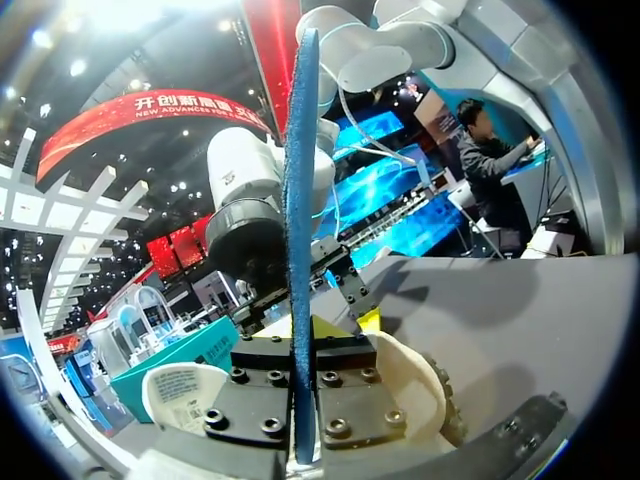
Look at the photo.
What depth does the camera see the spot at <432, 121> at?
I'd estimate 390 cm.

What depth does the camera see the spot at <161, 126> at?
I'd estimate 324 cm.

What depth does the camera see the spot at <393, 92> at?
I'd estimate 471 cm.

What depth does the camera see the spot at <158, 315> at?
I'd estimate 426 cm.

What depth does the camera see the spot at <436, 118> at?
I'd estimate 375 cm.

